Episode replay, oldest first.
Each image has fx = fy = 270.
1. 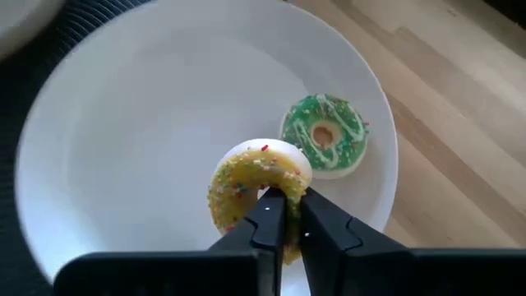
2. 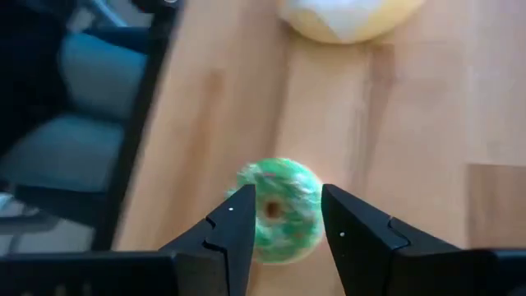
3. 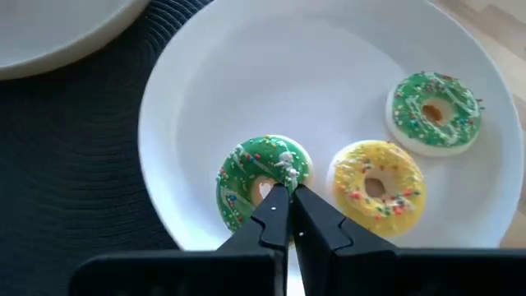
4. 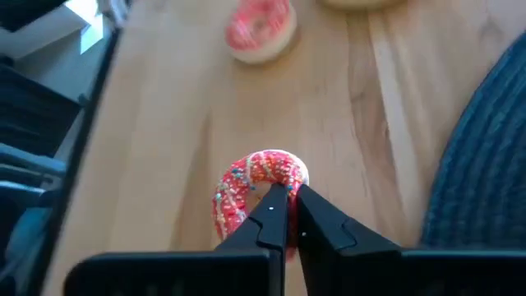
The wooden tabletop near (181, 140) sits 181 mm from the camera.
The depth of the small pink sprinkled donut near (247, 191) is 115 mm.
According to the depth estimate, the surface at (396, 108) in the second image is 135 mm from the camera.
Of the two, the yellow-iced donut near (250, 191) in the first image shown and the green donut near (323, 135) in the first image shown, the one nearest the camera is the yellow-iced donut.
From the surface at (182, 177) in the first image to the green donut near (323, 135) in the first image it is 84 mm.
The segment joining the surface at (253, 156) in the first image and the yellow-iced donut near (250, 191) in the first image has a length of 13 mm.
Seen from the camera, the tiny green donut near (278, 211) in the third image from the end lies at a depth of 121 mm.
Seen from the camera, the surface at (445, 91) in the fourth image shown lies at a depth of 121 mm.
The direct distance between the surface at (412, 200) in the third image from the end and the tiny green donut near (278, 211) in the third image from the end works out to 62 mm.
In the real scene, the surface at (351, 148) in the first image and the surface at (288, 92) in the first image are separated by 57 mm, point to point.
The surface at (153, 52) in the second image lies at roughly 202 mm from the camera.
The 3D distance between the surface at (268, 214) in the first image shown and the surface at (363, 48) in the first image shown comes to 167 mm.
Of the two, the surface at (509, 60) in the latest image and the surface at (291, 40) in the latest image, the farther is the surface at (291, 40) in the latest image.
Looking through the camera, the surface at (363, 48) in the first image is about 196 mm away.
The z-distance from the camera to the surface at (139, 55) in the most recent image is 244 mm.
